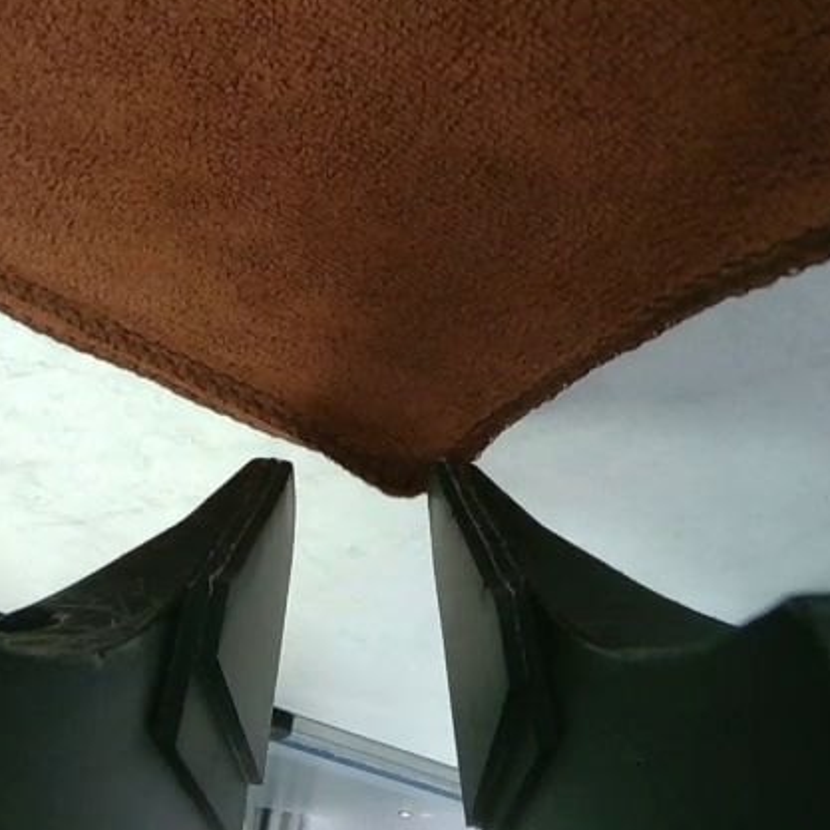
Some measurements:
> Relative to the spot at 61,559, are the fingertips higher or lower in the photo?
Higher.
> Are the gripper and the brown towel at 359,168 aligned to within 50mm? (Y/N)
N.
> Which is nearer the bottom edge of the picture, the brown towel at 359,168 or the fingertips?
The fingertips.
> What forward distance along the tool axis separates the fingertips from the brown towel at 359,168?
About 8mm.
